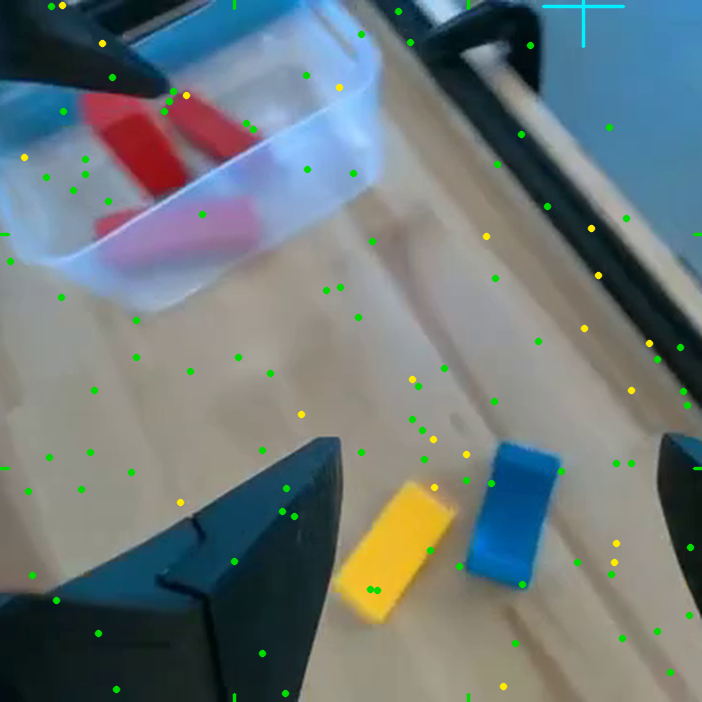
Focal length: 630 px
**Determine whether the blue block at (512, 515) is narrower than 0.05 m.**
Yes

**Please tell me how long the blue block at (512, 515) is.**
About 0.062 m, I think.

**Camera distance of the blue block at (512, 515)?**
I'd say 0.305 m.

